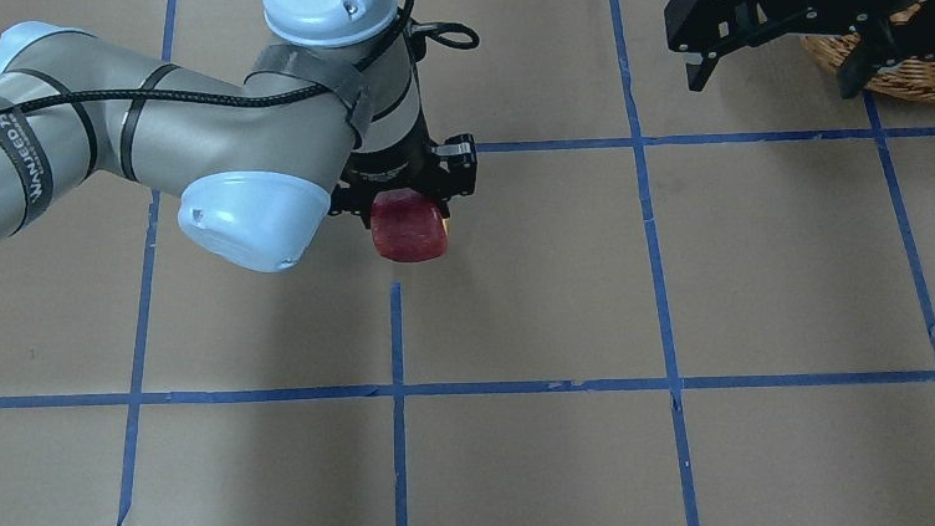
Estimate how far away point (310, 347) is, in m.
0.804
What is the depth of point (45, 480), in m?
0.770
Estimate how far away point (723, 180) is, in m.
0.852
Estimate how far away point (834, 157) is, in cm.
85.7
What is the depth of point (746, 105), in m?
0.880
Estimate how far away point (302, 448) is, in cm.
76.9
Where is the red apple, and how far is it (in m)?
(407, 225), 0.753 m
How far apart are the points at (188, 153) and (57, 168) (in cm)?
6.9
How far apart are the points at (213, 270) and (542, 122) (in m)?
0.362
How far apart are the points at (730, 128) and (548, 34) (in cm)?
20.9
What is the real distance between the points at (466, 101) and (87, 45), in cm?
46.8
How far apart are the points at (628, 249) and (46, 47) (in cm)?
55.9
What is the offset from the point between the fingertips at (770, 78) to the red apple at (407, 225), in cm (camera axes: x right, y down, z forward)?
-21.7, 10.6, 21.4
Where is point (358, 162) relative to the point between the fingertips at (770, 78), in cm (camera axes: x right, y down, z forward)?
-25.7, 5.1, 8.8
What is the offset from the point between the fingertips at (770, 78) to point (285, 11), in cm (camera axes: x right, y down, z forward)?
-29.6, -3.4, -4.4
